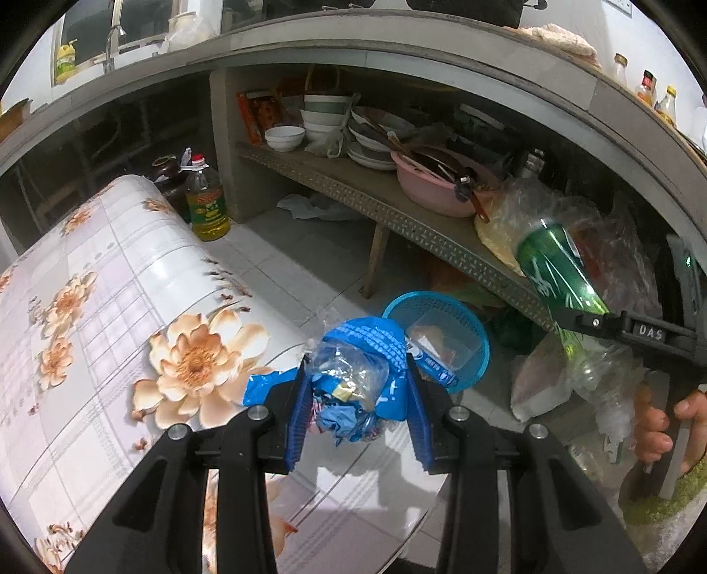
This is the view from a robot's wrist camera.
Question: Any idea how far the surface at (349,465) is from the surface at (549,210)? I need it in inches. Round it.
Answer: 21 in

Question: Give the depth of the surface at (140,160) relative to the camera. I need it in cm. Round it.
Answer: 84 cm

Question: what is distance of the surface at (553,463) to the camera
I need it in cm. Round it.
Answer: 5 cm

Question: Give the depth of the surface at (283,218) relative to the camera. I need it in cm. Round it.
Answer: 107 cm

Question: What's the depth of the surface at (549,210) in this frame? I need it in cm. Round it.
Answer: 41 cm

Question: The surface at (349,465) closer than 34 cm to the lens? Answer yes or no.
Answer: yes

